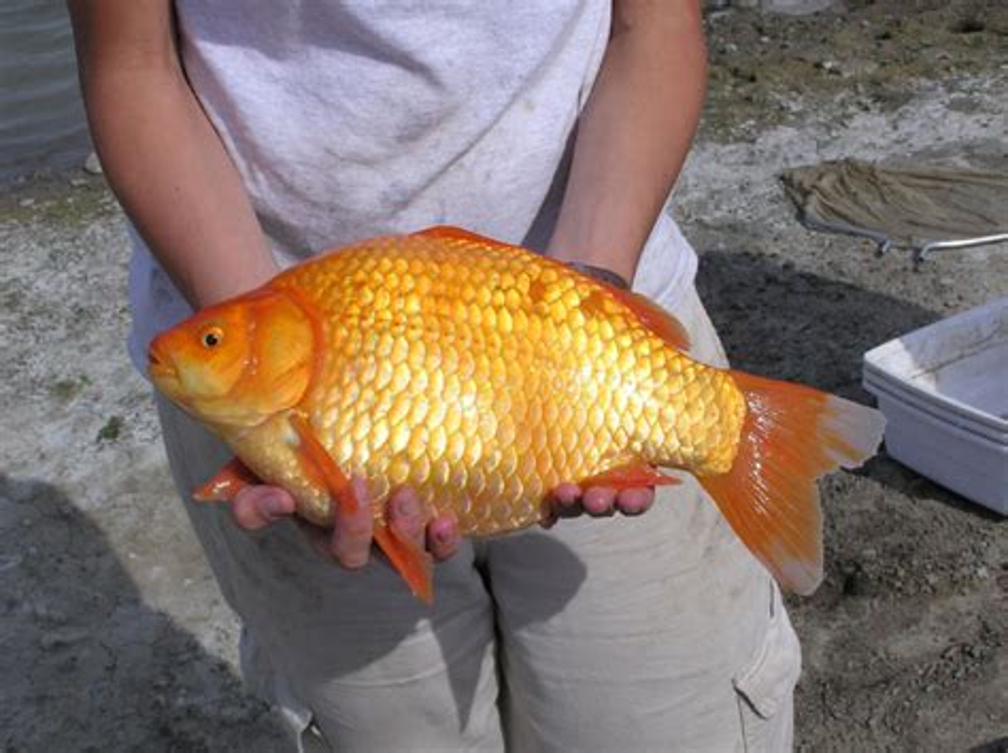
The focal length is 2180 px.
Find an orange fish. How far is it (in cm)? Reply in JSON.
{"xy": [496, 400], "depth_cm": 113.0}
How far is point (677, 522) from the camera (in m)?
1.299
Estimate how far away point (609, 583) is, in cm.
128.6
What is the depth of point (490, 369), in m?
1.135
